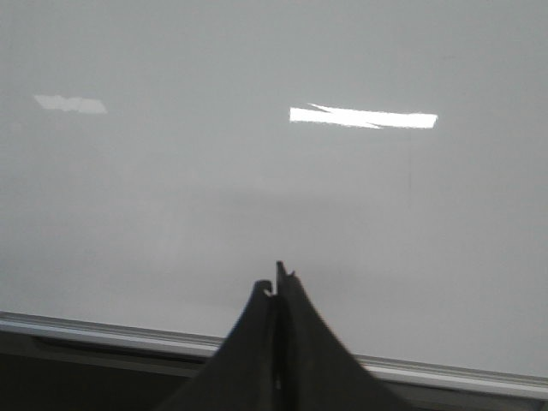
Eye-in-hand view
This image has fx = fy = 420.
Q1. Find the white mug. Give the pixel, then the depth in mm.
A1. no white mug visible

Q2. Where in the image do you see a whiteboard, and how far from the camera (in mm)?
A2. column 171, row 187, 360 mm

